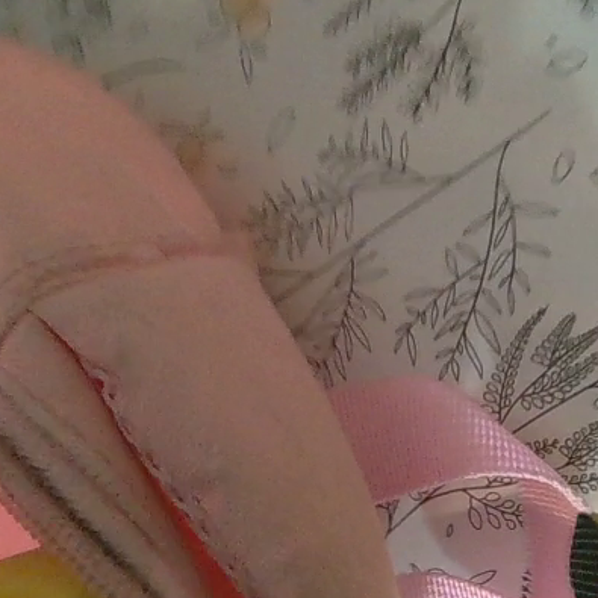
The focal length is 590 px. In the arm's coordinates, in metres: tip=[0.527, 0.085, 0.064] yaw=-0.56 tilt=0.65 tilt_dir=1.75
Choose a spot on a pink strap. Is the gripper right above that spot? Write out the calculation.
Pink strap: at (457, 459)
Where the gripper would land: (370, 545)
Gap right in the image ≈ 0.005 m
Gap up in the image ≈ 0.008 m
Image right, in the arm's axes = (cos(yaw), sin(yaw)) = (cos(-0.56), sin(-0.56)) = (0.847, -0.531)
Image up, in the arm's axes = (-sin(yaw), cos(yaw)) = (0.531, 0.847)
Move = gap right × image right + gap up × image up = 0.005 × (0.847, -0.531) + 0.008 × (0.531, 0.847) = (0.008, 0.004) m
Target = tip + move = (0.527, 0.085) + (0.008, 0.004) = (0.535, 0.089) m
Length of the move = √(0.008² + 0.004²) = 0.009 m
Lined up (within 0.02 m)? 0.009 < 0.02, so yes
